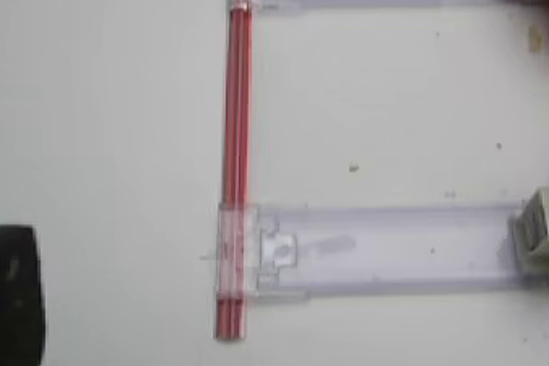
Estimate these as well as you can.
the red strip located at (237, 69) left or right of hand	left
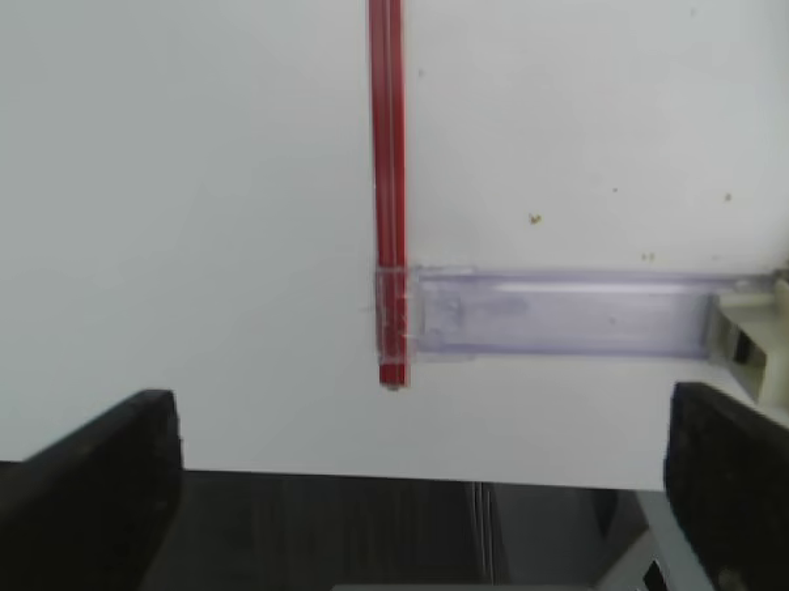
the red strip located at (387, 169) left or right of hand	left
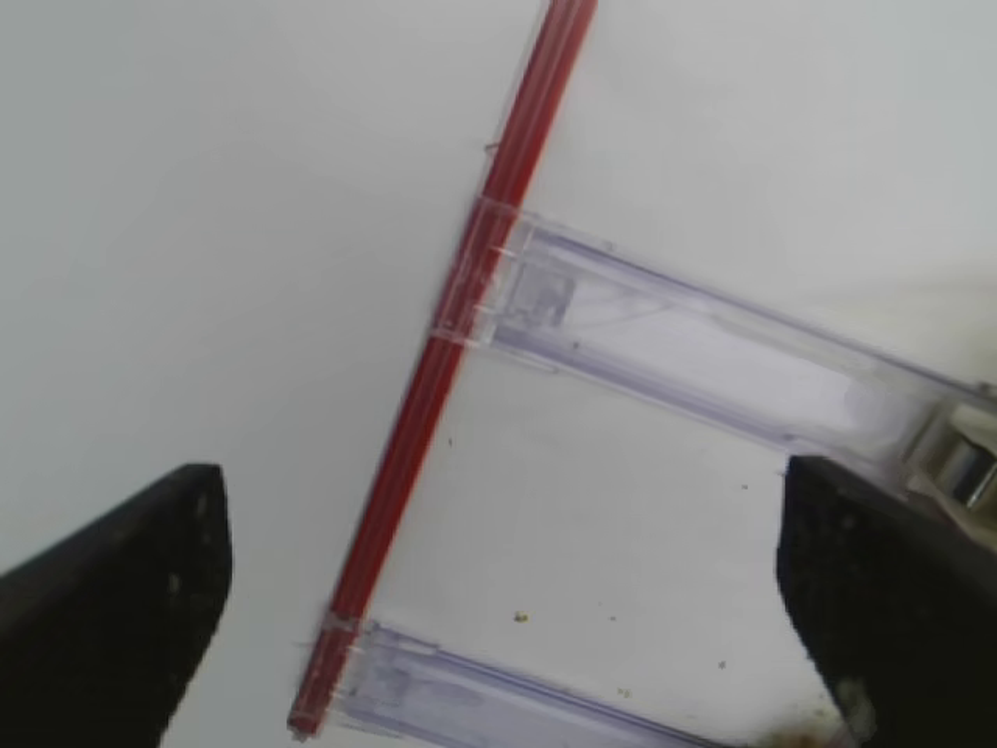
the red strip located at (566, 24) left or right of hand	right
